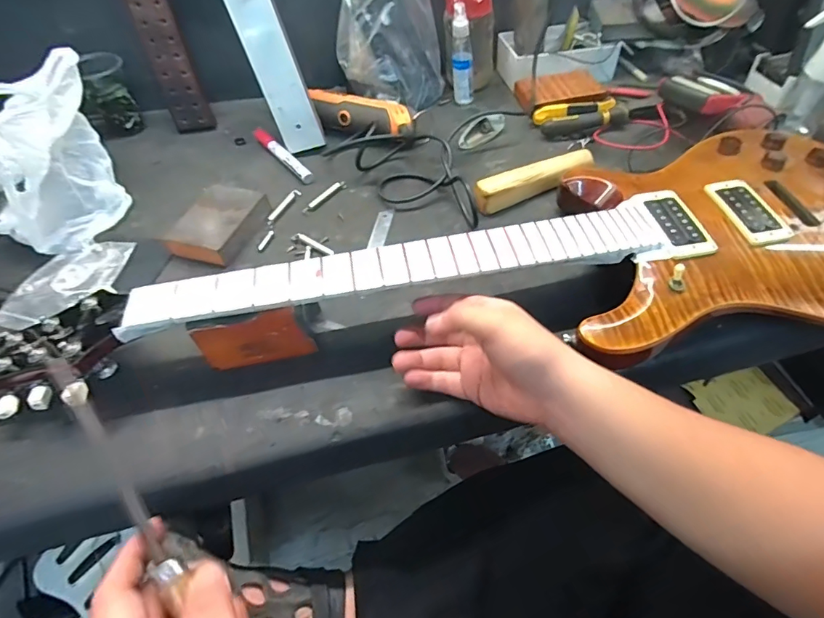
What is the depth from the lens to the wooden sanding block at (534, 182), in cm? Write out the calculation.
Opposite edges: (476, 201), (593, 157)
True size across the view: about 15.5 cm
Size in pixels = sqrt((593 - 476)^2 + (201 - 157)^2) = 125 px
Focal length: about 470 px
Depth = focal length * true size / size in pixels = 470 * 15.5 / 125 = 58.3 cm
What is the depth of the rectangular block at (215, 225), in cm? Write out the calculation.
Opposite edges: (243, 187), (188, 260)
True size across the view: about 10.5 cm
Size in pixels = sqrt((243 - 188)^2 + (260 - 187)^2) = 91 px
Depth = focal length * true size / size in pixels = 470 * 10.5 / 91 = 54.2 cm
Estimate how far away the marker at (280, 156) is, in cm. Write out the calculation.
Opposite edges: (254, 129), (312, 181)
True size across the view: about 10.5 cm
Size in pixels = sqrt((312 - 254)^2 + (181 - 129)^2) = 78 px
Depth = focal length * true size / size in pixels = 470 * 10.5 / 78 = 63.3 cm
